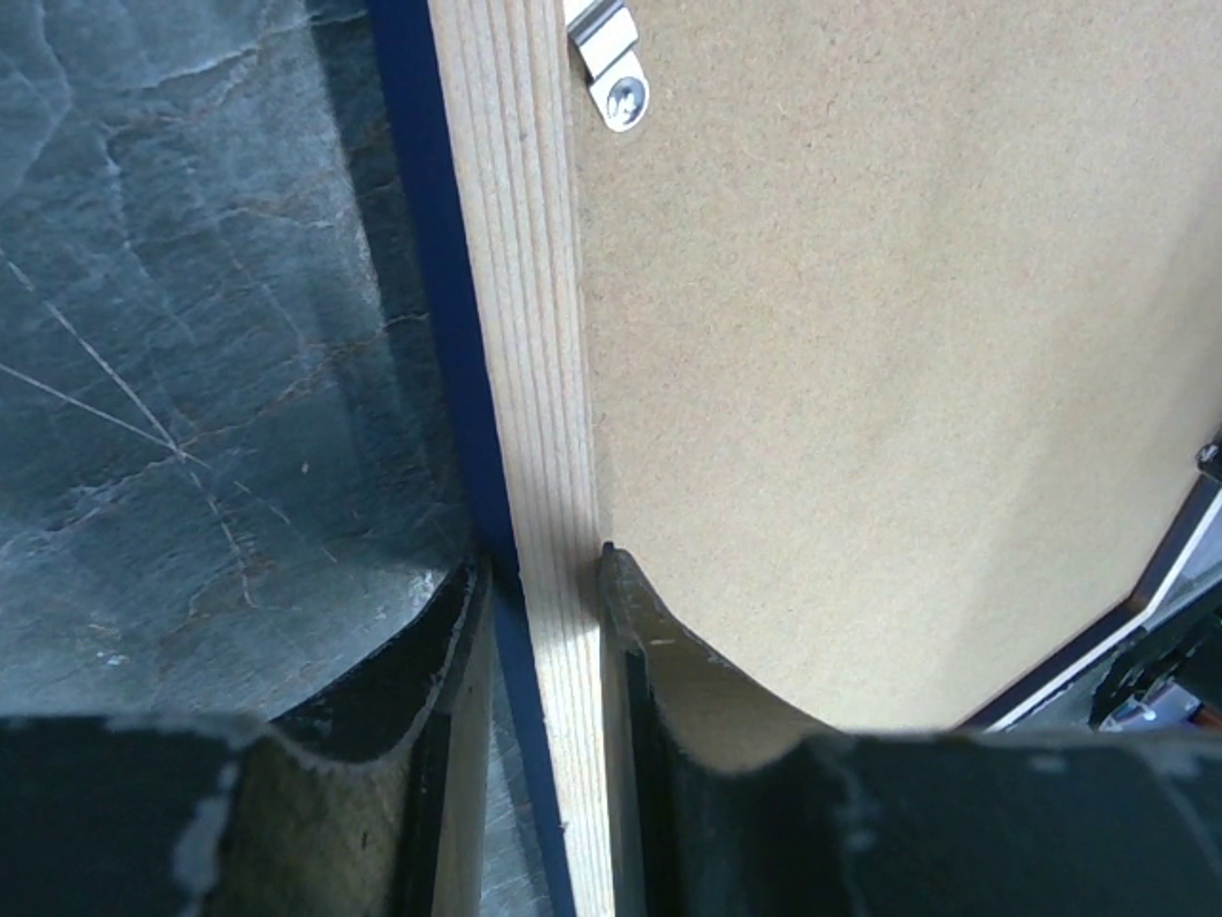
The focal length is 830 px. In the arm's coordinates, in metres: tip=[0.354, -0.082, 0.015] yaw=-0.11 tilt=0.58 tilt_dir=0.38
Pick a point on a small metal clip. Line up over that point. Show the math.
Small metal clip: pixel (615, 90)
Where the gripper would land: (531, 543)
Offset right in the picture ≈ 0.008 m
Offset up in the picture ≈ 0.079 m
Picture right, in the arm's axes = (cos(yaw), sin(yaw)) = (cos(-0.11), sin(-0.11)) = (0.994, -0.110)
Picture up, in the arm's axes = (-sin(yaw), cos(yaw)) = (0.110, 0.994)
Move = offset right · picture right + offset up · picture up = 0.008 · (0.994, -0.110) + 0.079 · (0.110, 0.994) = (0.017, 0.078) m
Goal = tip + move = (0.354, -0.082) + (0.017, 0.078) = (0.371, -0.004) m
Distance to move = √(0.017² + 0.078²) = 0.080 m
Lined up already (within 0.02 m)? 0.080 ≥ 0.02, so no
